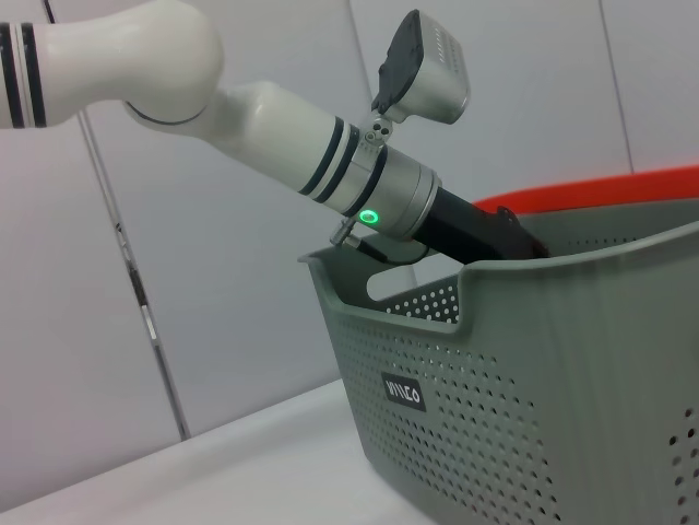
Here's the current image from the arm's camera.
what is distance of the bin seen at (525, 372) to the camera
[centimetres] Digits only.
32.8
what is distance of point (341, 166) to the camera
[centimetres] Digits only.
45.7
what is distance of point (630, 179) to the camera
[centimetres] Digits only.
55.7
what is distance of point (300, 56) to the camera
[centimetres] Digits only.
85.6
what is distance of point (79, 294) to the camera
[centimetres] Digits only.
77.5
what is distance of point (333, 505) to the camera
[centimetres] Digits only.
55.2
